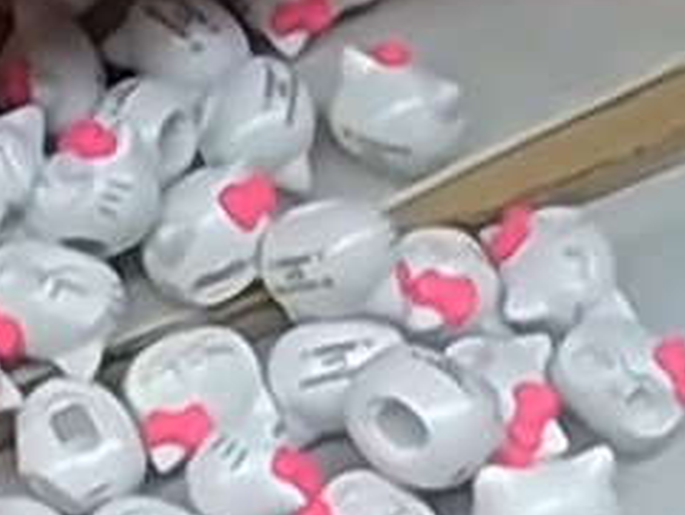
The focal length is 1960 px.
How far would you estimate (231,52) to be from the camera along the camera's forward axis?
0.379 meters

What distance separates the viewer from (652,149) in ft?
1.257

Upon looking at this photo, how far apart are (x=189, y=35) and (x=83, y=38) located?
0.021m

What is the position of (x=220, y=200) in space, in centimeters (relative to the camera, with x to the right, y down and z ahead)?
(-2.2, -1.0, 34.9)

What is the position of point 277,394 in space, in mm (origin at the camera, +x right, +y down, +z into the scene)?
(-12, 25, 352)

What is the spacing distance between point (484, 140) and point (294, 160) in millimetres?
40

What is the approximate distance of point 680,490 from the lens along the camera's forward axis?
0.353 metres

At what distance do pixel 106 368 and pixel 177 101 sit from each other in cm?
5.5

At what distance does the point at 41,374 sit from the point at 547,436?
8.9cm

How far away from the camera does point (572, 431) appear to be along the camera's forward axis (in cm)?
35.2

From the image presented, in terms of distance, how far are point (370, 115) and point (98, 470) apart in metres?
0.085

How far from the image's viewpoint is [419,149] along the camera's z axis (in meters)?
0.366

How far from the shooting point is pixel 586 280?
0.361 metres

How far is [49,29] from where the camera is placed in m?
0.376

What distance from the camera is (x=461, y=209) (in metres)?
0.374

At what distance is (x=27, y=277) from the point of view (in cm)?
34.1

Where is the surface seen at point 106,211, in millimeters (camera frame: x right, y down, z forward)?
(-41, -8, 337)
